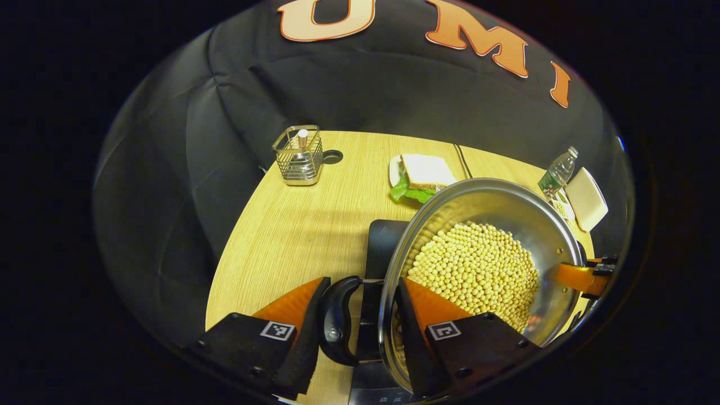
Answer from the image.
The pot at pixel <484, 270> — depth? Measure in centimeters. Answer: roughly 15.0 centimeters
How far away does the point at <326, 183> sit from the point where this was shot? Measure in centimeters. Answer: roughly 32.5 centimeters
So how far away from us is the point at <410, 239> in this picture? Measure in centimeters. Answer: roughly 13.3 centimeters
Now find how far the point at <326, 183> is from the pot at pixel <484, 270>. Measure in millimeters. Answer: roughly 295 millimeters
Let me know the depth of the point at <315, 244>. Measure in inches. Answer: roughly 9.4 inches
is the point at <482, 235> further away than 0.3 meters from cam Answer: no
